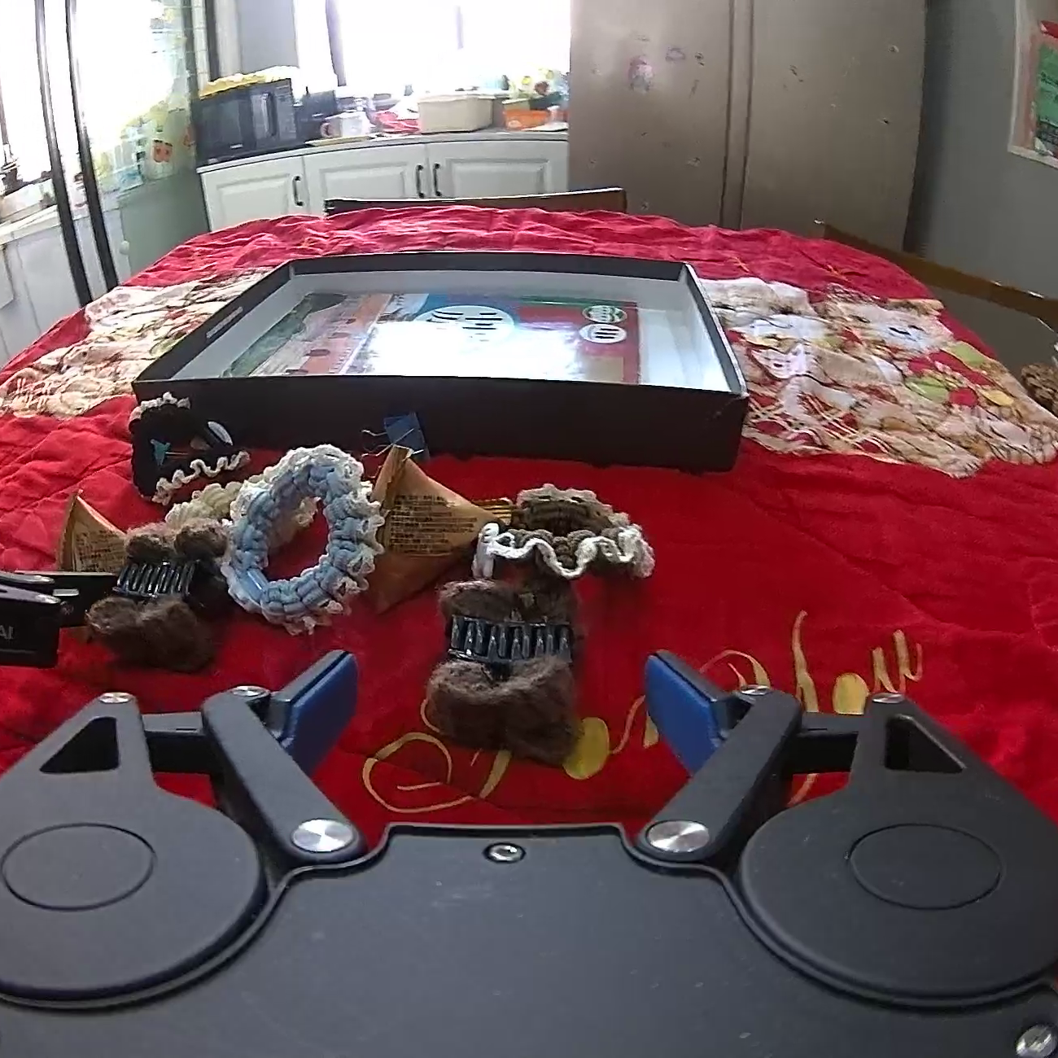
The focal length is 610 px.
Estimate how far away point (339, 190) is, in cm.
178.7
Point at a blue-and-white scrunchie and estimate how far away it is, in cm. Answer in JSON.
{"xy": [328, 475], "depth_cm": 20.1}
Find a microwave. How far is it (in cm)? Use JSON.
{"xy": [251, 119], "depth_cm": 165.9}
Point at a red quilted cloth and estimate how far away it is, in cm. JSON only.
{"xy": [1002, 592], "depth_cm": 20.2}
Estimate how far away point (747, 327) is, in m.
0.414
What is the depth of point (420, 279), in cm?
44.3
